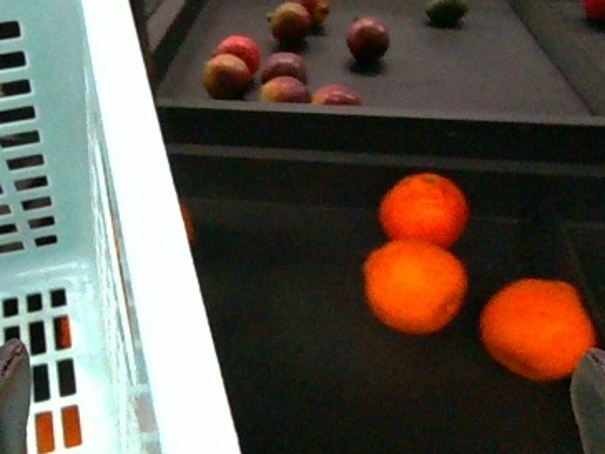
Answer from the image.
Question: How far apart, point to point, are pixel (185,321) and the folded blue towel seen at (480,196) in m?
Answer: no folded blue towel in view

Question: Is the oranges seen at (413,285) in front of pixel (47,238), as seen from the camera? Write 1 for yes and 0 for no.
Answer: 0

